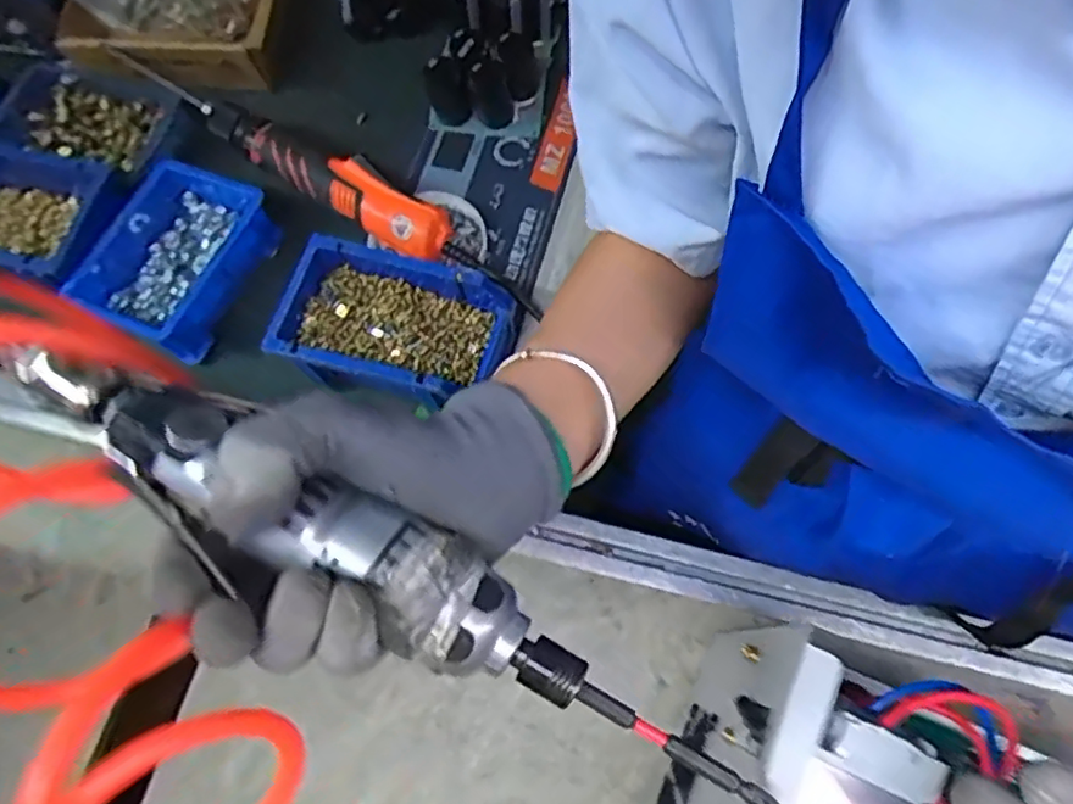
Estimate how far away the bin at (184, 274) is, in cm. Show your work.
Opposite edges: (228, 178), (127, 330)
Real size across the view ≈ 15.0 cm
Size in pixels = sqrt((228 - 127)^2 + (330 - 178)^2) = 182 px
Focal length ≈ 720 px
Distance = focal length * real size / size in pixels = 720 * 15.0 / 182 = 59.3 cm
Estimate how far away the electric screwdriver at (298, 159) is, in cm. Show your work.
Opposite edges: (107, 48), (444, 246)
Real size across the view ≈ 33.4 cm
Size in pixels = sqrt((444 - 107)^2 + (246 - 48)^2) = 391 px
Distance = focal length * real size / size in pixels = 720 * 33.4 / 391 = 61.5 cm
